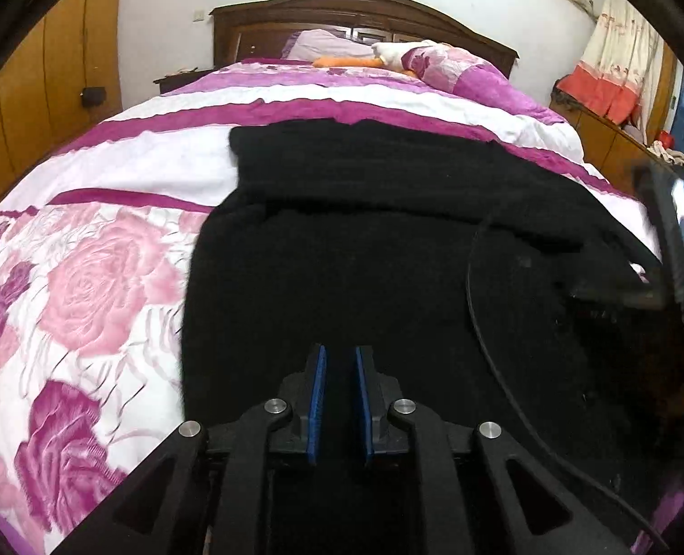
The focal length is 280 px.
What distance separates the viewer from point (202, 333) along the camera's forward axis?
11.1 centimetres

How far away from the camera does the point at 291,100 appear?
1.405 feet

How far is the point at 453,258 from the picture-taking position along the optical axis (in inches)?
6.49

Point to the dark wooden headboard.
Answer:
(363, 18)

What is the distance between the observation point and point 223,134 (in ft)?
0.909

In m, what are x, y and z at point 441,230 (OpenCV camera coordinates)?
(0.069, -0.033, 0.185)

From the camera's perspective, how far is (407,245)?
0.168 m

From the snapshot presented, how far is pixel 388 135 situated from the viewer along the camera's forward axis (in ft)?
0.984

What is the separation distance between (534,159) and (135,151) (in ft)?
1.984

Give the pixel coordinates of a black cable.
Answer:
(480, 338)

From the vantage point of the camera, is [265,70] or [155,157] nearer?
[155,157]

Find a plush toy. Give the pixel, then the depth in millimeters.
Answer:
(390, 54), 1011 millimeters

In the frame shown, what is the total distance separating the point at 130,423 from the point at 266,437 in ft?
0.224

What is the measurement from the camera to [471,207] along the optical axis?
213 mm

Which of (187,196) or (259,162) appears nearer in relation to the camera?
(187,196)

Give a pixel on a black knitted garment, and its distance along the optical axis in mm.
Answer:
(363, 230), 173 mm

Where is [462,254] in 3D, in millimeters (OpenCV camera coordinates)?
(78, -15, 169)

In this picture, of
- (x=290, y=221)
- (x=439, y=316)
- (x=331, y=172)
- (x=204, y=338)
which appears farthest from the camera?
(x=331, y=172)

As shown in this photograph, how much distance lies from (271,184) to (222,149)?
10.2 centimetres

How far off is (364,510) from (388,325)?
0.084 meters

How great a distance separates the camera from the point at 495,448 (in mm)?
53
